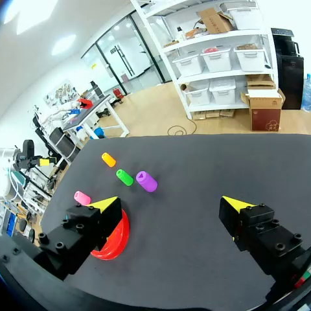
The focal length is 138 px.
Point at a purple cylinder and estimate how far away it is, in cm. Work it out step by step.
Location: (146, 181)
Edges: (138, 173), (155, 190)
Span in pixels = sqrt((155 - 138)^2 + (190 - 173)^2) = 24 px
True span: about 6.3 cm
Depth = focal length * true span / span in pixels = 138 * 6.3 / 24 = 36.2 cm
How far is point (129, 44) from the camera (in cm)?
308.8
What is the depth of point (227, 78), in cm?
144.0
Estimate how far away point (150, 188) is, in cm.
34.4
